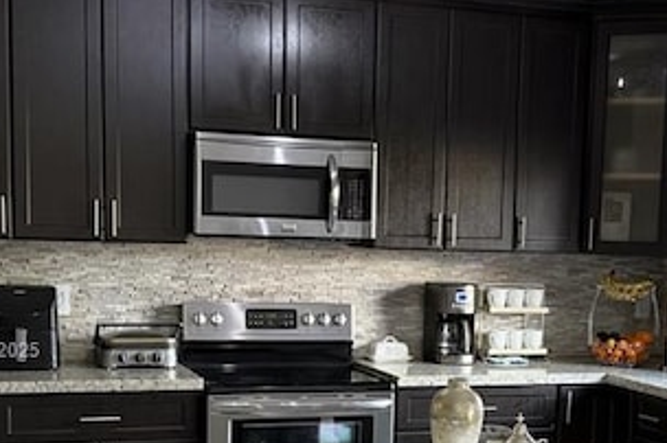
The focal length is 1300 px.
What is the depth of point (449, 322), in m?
5.777
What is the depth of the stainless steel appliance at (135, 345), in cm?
507.0
